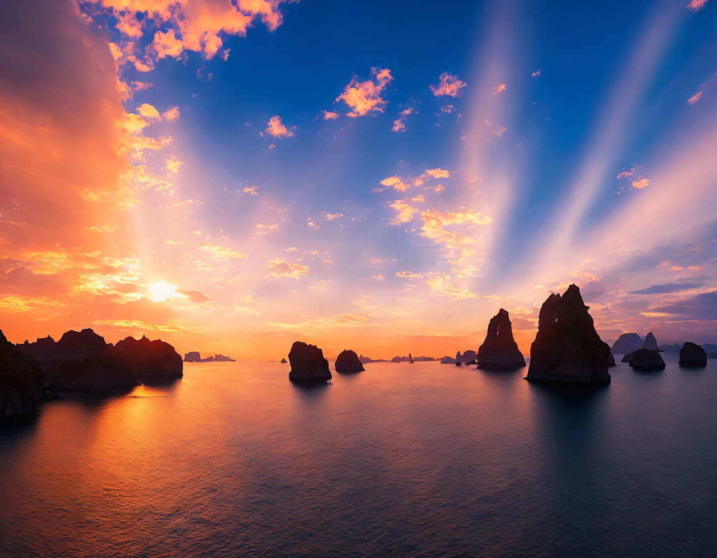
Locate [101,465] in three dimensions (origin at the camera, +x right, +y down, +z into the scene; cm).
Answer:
(-3338, 2424, 4288)

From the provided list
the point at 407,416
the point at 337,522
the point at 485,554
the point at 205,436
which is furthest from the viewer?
the point at 407,416

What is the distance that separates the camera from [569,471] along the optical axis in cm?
3928

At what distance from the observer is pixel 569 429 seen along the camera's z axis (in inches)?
2301

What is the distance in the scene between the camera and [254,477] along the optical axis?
38406 mm

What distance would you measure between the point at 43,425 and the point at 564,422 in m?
100

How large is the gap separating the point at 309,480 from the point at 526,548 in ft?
73.5

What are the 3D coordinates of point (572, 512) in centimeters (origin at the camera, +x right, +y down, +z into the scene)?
(1920, 2093, 2961)

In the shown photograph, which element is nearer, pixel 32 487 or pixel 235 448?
pixel 32 487

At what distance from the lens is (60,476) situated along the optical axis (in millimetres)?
38531

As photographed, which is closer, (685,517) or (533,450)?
(685,517)

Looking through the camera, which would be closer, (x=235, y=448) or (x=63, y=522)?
(x=63, y=522)

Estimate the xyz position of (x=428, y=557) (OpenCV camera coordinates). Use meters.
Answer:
(4.96, 19.69, 23.36)

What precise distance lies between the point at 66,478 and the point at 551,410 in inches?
3417

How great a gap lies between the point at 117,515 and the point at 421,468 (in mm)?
31518

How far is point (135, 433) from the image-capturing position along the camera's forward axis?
60.2 meters

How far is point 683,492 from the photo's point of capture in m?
33.1

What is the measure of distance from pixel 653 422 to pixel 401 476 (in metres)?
57.3

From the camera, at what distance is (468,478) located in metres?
37.1

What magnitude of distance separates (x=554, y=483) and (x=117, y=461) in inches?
2160

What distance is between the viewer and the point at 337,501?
32156 millimetres

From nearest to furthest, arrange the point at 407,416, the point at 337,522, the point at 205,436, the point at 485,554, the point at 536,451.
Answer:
the point at 485,554 → the point at 337,522 → the point at 536,451 → the point at 205,436 → the point at 407,416

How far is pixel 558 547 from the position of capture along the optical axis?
80.4 ft
